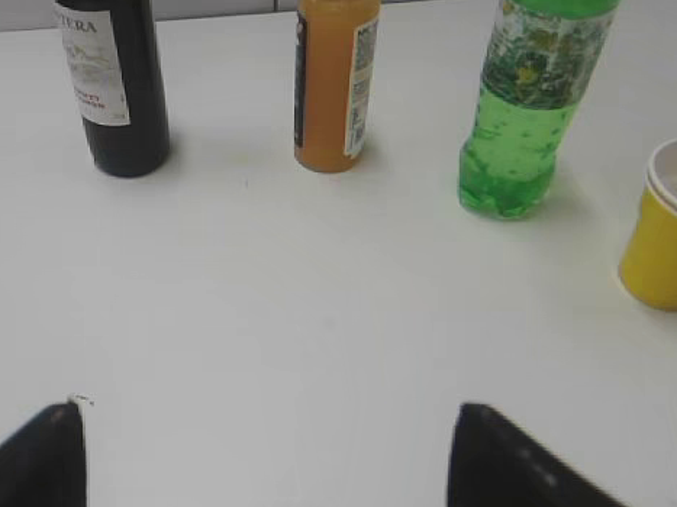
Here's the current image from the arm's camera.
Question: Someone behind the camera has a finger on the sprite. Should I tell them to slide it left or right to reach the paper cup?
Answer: right

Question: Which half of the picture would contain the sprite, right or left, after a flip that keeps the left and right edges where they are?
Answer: right

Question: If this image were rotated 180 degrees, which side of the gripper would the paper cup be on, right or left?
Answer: left

